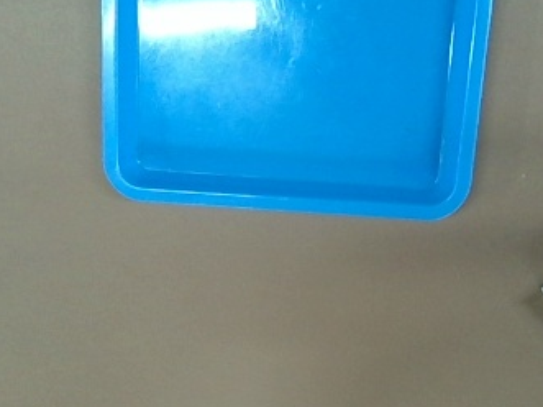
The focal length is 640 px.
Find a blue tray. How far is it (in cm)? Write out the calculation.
Location: (292, 43)
Edge pixels: (104, 44), (482, 65)
Size in the image = sqrt((482 - 104)^2 + (65 - 44)^2) = 379 px
Real size ≈ 33.0 cm
Depth = focal length * real size / size in the image = 640 * 33.0 / 379 = 55.7 cm
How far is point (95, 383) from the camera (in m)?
0.658
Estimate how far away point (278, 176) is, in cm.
59.9
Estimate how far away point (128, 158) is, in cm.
58.9
